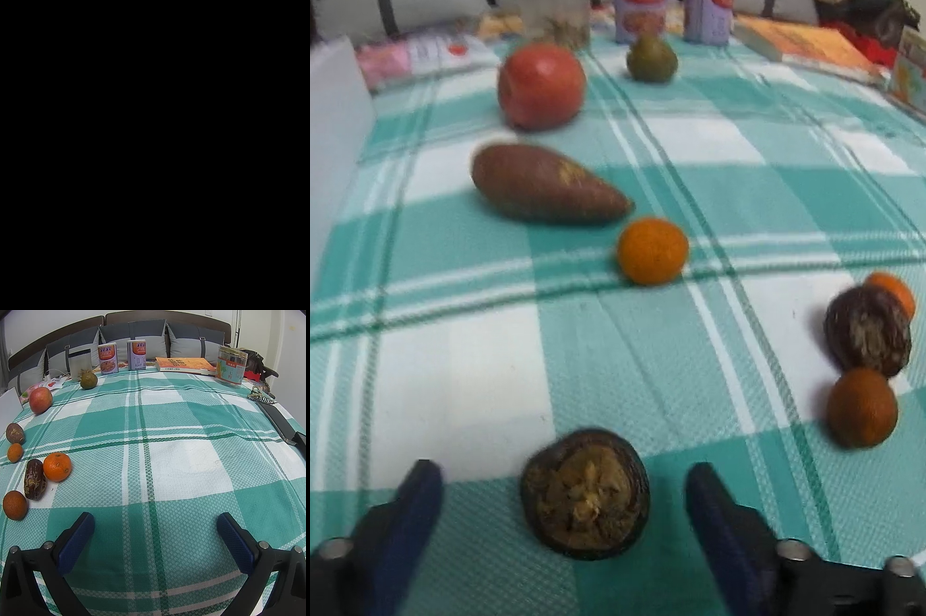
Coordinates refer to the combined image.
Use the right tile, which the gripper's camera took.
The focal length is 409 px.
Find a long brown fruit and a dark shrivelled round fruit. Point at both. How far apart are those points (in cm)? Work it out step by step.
Long brown fruit: pixel (547, 185), depth ≈ 18.6 cm
Dark shrivelled round fruit: pixel (584, 492), depth ≈ 11.3 cm
Offset in the image plane ≈ 12.4 cm
Depth offset = 18.6 - 11.3 = 7.3 cm
Distance = √(offset in the image plane² + depth offset²) = √(12.4² + 7.3²) = 14.4 cm
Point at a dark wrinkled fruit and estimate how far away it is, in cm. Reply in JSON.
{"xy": [866, 333], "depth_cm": 13.7}
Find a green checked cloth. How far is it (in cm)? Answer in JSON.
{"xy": [733, 188], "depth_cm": 21.8}
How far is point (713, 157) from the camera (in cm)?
23.5
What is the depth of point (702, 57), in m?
0.361
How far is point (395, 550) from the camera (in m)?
0.078
